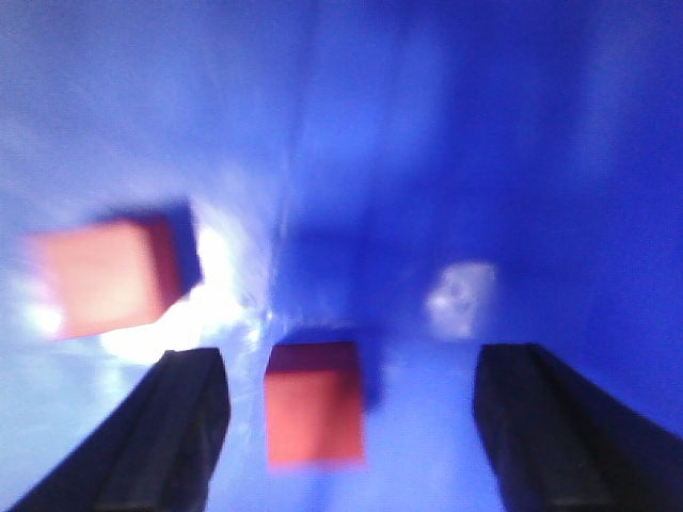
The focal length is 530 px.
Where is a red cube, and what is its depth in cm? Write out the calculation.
Position in the image: (314, 383)
Edges: (266, 406), (362, 401)
Size in pixels = sqrt((362 - 266)^2 + (406 - 401)^2) = 96 px
Physical size: about 3.7 cm
Depth = focal length * physical size / size in pixels = 530 * 3.7 / 96 = 20.4 cm
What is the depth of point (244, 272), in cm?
23.5
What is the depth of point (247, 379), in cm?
24.1
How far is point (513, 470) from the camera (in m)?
0.085
